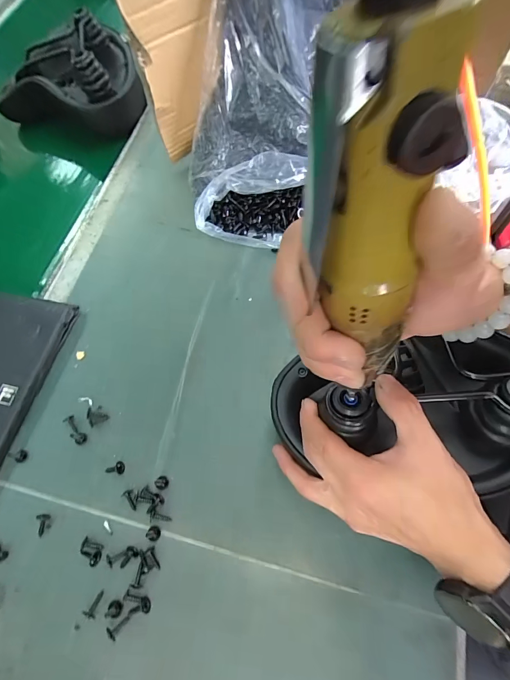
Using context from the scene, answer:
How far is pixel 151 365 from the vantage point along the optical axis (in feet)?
1.367

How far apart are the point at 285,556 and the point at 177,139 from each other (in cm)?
55.6

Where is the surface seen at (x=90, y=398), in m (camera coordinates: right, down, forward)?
(-0.191, 0.068, 0.399)

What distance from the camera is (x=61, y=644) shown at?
301 mm

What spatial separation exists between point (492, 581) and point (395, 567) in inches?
4.20

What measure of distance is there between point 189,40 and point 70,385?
0.455 m

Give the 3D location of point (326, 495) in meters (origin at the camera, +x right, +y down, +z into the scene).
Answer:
(0.058, 0.126, 0.279)

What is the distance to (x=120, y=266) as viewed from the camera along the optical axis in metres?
0.464

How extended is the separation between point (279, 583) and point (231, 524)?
6.6 centimetres

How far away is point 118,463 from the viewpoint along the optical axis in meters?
0.360

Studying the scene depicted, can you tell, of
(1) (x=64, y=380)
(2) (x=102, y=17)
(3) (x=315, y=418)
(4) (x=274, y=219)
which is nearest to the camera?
(3) (x=315, y=418)

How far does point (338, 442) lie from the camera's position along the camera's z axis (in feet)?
0.857

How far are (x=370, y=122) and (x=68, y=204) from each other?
2.515 feet

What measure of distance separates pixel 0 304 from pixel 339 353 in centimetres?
45.2

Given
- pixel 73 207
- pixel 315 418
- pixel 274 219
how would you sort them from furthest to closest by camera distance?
pixel 73 207 → pixel 274 219 → pixel 315 418

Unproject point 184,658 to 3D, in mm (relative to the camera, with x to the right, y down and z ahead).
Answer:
(-61, 274, 292)

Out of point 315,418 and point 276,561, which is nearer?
point 315,418

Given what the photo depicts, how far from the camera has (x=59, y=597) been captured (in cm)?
31.8

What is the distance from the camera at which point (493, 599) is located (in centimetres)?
21.0

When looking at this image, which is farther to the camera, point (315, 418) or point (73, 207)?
point (73, 207)

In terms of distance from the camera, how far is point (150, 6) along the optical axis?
38.8 cm

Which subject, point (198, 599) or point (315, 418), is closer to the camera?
point (315, 418)

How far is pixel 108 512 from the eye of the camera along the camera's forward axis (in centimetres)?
34.6
